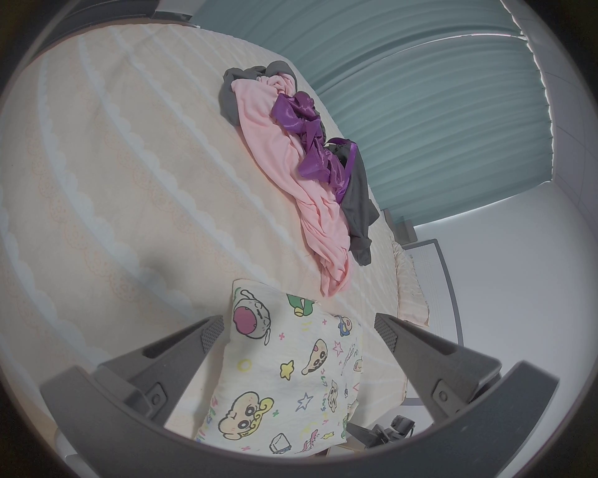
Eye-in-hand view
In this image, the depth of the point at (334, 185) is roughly 30 centimeters.
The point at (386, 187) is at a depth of 149 centimeters.
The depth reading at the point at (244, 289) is 16 centimeters.
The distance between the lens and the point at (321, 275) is 30 centimeters.
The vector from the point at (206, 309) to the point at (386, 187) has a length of 179 centimeters.
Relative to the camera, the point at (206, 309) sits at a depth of 13 centimeters.
